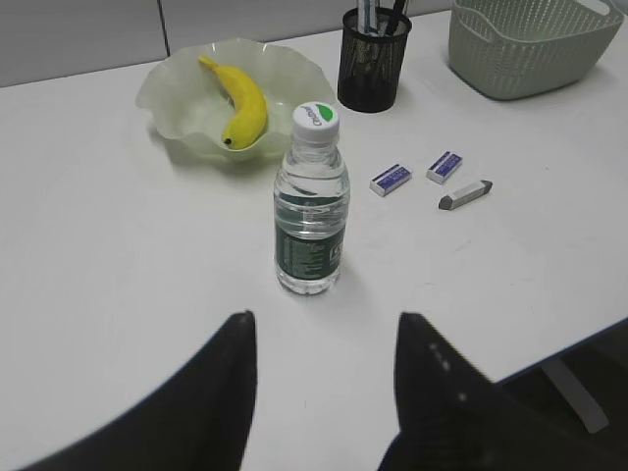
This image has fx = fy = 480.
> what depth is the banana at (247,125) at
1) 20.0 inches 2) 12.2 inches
1)
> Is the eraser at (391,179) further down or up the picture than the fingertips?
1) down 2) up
2)
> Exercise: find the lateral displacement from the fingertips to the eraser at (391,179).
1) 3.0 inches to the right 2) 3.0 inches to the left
1)
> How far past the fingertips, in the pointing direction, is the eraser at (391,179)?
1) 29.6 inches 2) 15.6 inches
2)
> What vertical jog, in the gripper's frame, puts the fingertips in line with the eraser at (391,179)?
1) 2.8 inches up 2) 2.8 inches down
2)
